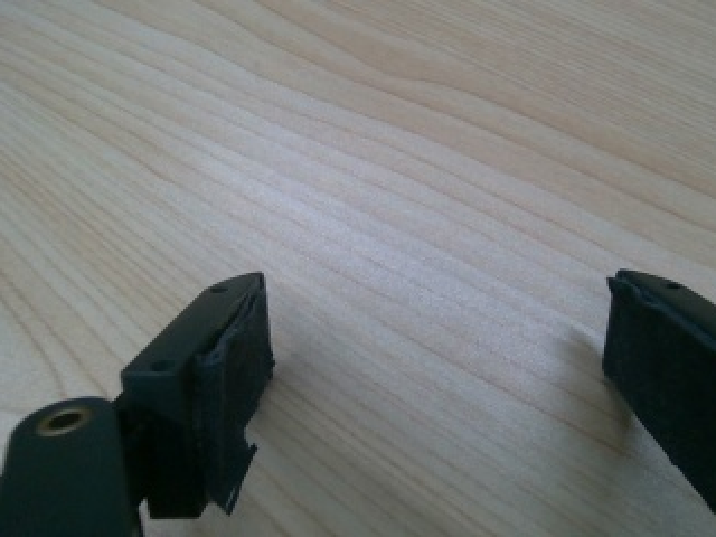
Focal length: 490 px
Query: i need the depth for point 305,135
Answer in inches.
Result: 5.5
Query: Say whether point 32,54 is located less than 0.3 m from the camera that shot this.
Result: Yep.
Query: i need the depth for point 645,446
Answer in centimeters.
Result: 9.3
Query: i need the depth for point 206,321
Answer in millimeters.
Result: 72
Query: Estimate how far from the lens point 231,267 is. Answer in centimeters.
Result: 12.0
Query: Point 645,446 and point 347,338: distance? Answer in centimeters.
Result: 6.5
